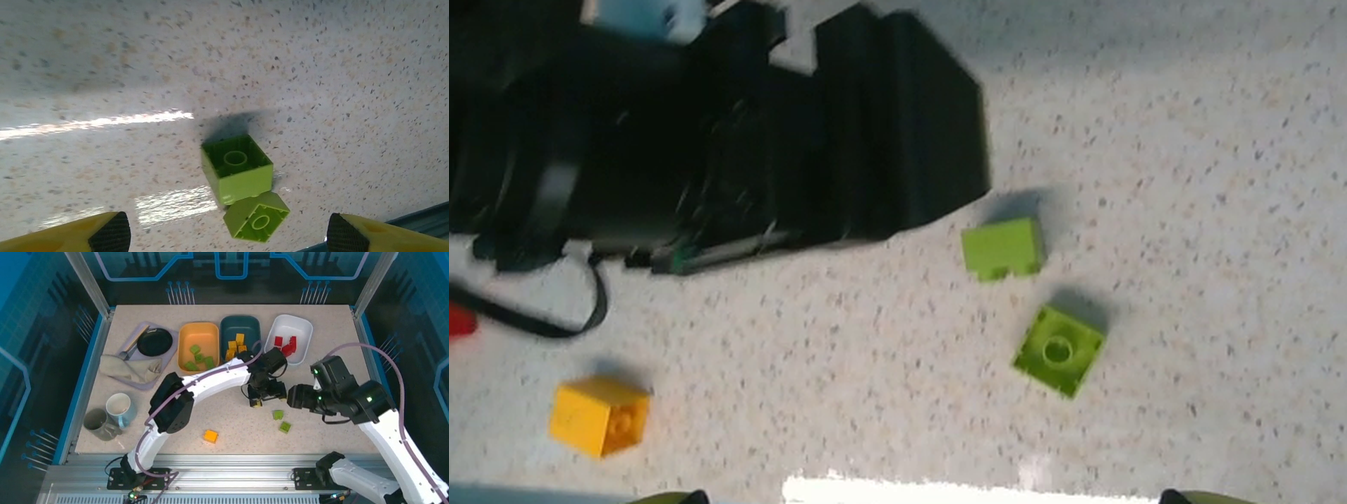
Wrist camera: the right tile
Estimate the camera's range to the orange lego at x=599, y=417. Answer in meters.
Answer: approximately 0.363 meters
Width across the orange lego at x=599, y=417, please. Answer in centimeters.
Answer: approximately 5.0 centimeters
